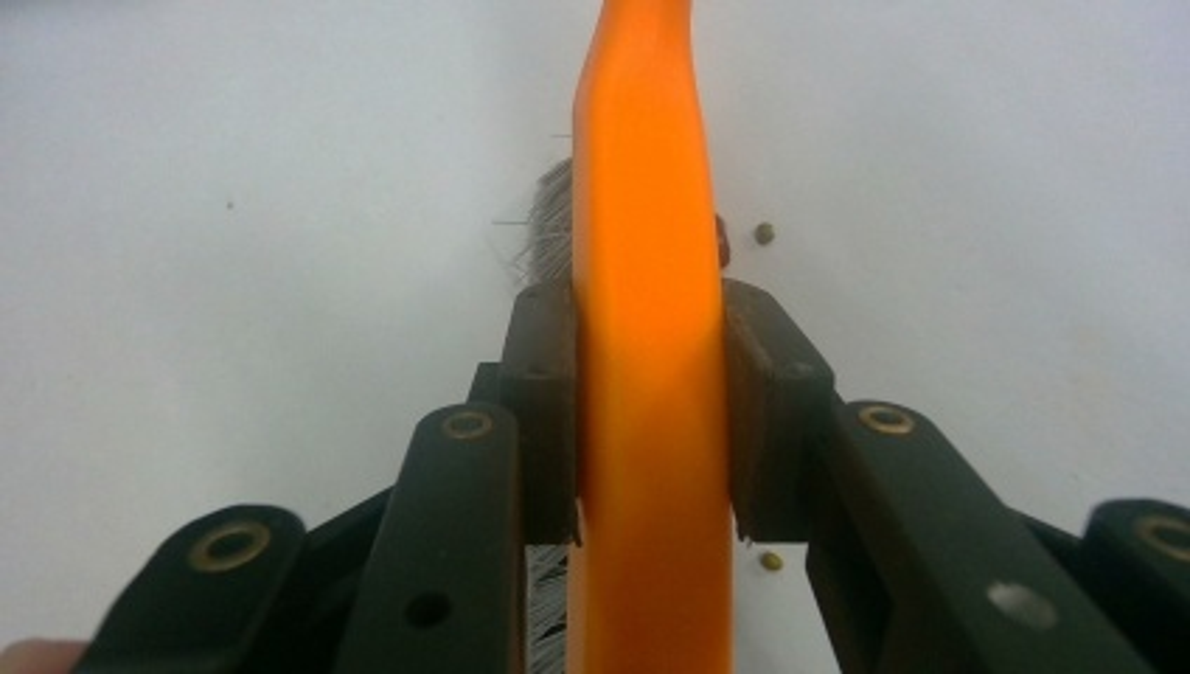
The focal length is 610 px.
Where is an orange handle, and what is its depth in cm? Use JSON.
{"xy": [649, 563], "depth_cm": 8.3}
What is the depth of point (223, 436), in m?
0.16
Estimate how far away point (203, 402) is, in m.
0.16
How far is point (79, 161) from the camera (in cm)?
18.5
